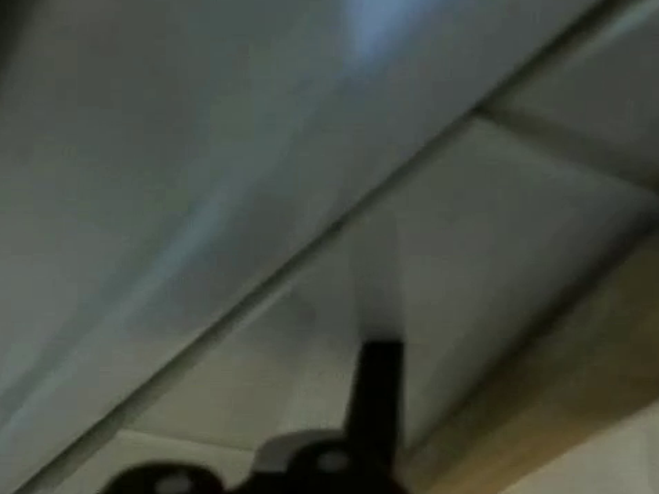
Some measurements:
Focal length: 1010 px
Is the camera more than 0.1 m away from the spot at column 438, row 267? (Y/N) Y.
Which is the far one, the spot at column 409, row 269 or the spot at column 335, row 146? Answer in a sentence. The spot at column 409, row 269 is deeper.
Which one is farther, camera-wise: the spot at column 189, row 198 or the spot at column 438, row 97? Answer in a sentence. The spot at column 189, row 198 is the farther one.
